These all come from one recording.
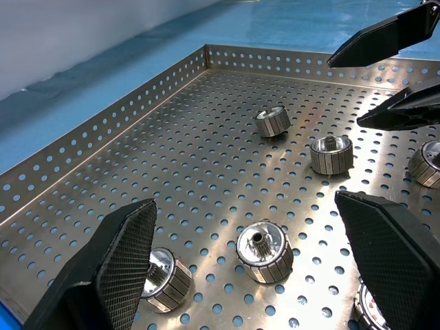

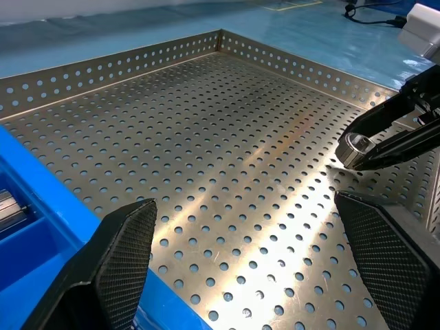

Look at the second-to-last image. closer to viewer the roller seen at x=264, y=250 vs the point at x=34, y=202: roller seen at x=264, y=250
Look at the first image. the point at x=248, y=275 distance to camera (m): 0.186
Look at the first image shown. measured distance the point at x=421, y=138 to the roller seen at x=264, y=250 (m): 0.209
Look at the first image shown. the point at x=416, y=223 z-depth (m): 0.072
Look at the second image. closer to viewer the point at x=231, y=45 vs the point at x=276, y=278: point at x=276, y=278
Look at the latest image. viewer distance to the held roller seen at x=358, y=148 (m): 0.256
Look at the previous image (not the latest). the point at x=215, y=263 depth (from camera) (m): 0.195
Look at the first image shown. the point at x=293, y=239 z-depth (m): 0.202
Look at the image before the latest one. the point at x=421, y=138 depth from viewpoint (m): 0.263
